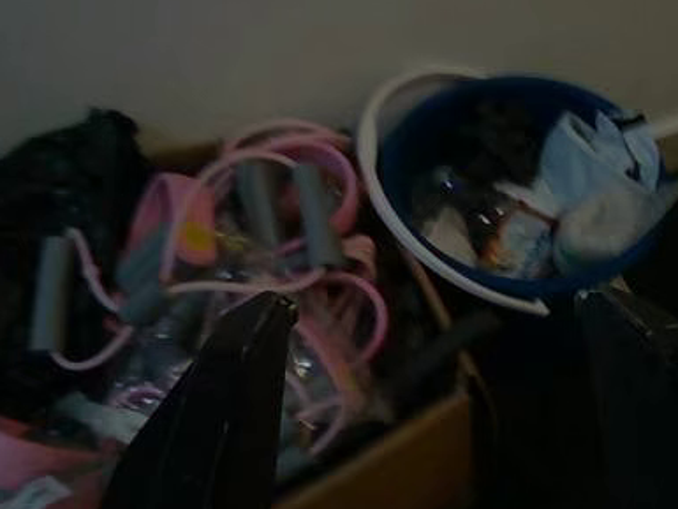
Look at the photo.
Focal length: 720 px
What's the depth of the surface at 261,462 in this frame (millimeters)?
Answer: It's about 89 millimeters away.
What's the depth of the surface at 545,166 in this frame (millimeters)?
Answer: It's about 758 millimeters away.
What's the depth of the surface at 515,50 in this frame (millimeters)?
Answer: It's about 799 millimeters away.
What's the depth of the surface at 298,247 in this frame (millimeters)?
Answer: It's about 637 millimeters away.
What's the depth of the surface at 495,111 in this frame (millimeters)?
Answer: It's about 766 millimeters away.
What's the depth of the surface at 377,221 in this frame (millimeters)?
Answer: It's about 690 millimeters away.
